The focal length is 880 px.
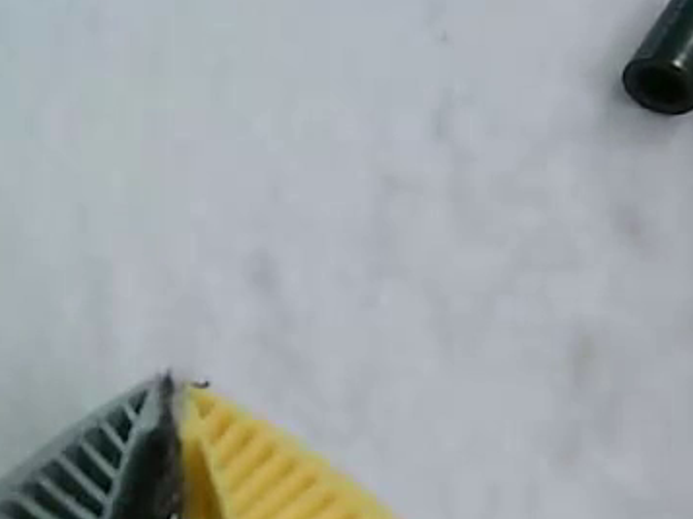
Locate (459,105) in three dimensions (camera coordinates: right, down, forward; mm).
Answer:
(25, -35, 204)

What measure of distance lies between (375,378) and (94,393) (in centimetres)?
5.9

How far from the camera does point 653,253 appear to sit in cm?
18.5

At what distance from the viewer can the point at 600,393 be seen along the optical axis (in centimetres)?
17.4

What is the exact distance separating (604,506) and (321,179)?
0.285ft

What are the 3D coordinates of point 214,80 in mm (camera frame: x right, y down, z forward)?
(-32, -44, 214)

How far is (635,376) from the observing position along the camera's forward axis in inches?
6.87

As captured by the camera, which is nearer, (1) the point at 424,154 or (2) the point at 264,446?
(2) the point at 264,446

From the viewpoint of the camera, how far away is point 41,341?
18.8 cm

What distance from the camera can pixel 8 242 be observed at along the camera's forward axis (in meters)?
0.200

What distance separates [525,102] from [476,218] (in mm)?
31

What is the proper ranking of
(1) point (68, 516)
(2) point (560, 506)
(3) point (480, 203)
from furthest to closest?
(3) point (480, 203), (2) point (560, 506), (1) point (68, 516)

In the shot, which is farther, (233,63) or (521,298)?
(233,63)

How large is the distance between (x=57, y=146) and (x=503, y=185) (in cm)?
10.6

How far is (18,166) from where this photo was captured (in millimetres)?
209

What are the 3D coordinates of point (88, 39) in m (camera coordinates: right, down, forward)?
(-0.067, -0.058, 0.224)

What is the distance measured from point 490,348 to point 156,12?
12.2cm

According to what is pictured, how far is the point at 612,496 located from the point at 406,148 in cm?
8.2

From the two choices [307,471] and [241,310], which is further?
[241,310]

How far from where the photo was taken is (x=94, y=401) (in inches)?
7.14

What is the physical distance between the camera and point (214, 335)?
0.186 metres

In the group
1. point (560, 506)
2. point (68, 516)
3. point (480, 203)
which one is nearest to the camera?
point (68, 516)

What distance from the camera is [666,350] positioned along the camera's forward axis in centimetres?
17.6
